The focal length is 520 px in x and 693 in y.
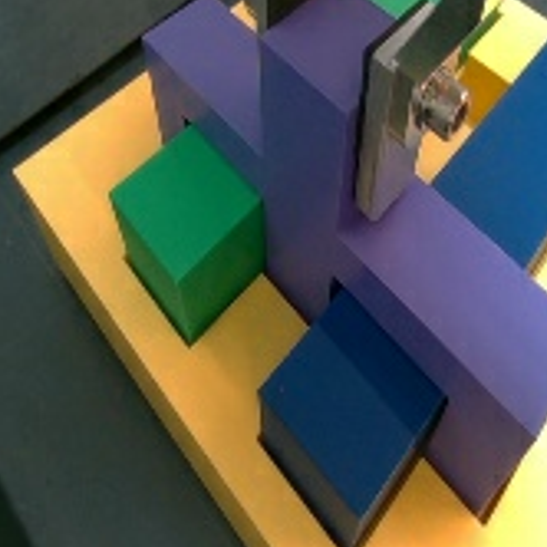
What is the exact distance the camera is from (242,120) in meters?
0.164

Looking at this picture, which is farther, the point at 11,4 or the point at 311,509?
the point at 11,4

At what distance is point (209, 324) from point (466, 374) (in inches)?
3.51

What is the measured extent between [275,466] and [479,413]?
0.063 meters

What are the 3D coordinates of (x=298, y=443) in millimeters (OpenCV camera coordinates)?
(7, 33, 136)

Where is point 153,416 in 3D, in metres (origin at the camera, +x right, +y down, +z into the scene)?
(-0.051, 0.046, 0.225)

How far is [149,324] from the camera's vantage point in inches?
7.20

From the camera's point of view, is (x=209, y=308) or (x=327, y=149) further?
(x=209, y=308)

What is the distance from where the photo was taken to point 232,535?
0.203m

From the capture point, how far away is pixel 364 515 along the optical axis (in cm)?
12.7

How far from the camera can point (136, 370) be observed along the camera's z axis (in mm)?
203

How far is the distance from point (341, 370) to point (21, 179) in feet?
0.485

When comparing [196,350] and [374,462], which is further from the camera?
[196,350]

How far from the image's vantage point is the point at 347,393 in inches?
5.48

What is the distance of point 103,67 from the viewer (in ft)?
1.053

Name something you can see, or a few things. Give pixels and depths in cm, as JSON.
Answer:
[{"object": "blue block", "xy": [347, 413], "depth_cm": 13.7}, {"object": "green block", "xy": [192, 222], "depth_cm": 16.4}, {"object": "yellow board", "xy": [136, 360], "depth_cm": 19.0}]

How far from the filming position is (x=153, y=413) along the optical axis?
0.225 metres

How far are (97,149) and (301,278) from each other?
103 millimetres
